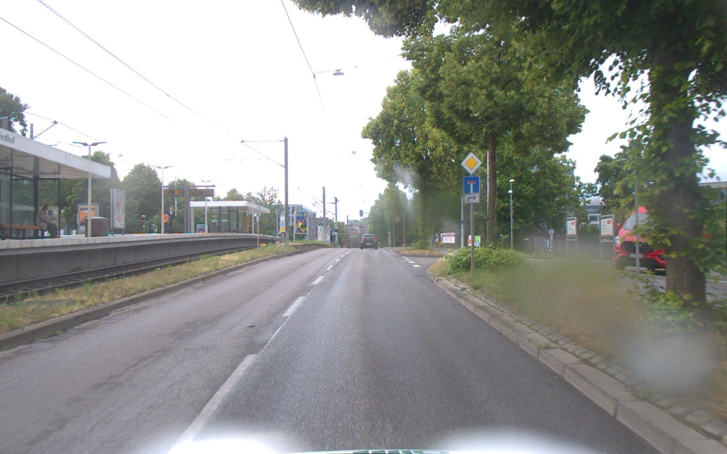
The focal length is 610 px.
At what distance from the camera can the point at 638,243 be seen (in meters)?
7.13

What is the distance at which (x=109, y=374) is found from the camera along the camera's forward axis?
6.26 metres

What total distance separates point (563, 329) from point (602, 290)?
201 inches

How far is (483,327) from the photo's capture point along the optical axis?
9.52 meters

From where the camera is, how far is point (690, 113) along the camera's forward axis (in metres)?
6.69

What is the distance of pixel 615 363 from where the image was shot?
602cm

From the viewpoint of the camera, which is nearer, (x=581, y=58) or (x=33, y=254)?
(x=581, y=58)

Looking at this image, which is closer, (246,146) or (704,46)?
(704,46)

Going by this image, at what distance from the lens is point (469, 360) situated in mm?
7042

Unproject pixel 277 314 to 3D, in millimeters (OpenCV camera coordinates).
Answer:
(-1574, 1492, 10440)

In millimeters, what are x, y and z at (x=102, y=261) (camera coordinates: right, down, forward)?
(-10220, 1414, 23430)

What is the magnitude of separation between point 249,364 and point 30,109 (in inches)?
2196

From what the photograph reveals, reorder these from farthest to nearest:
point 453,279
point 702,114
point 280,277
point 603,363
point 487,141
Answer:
point 280,277 → point 487,141 → point 453,279 → point 702,114 → point 603,363

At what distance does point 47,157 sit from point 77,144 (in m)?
9.92

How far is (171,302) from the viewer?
12575mm

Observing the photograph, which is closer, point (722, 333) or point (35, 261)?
point (722, 333)

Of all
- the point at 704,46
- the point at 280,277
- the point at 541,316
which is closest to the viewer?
the point at 704,46

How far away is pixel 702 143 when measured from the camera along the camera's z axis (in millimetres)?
6619

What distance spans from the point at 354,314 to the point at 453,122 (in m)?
11.5

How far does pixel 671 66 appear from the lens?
6.85m

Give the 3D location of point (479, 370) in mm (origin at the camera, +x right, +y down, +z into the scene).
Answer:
(1185, 1513, 6574)

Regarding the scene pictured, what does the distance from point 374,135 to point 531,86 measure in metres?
29.2

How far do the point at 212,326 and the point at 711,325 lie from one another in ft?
22.0
